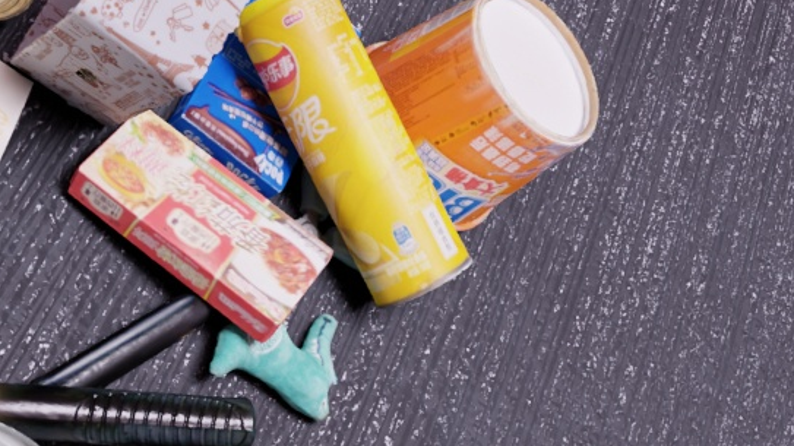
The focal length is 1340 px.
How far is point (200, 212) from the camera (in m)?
0.806
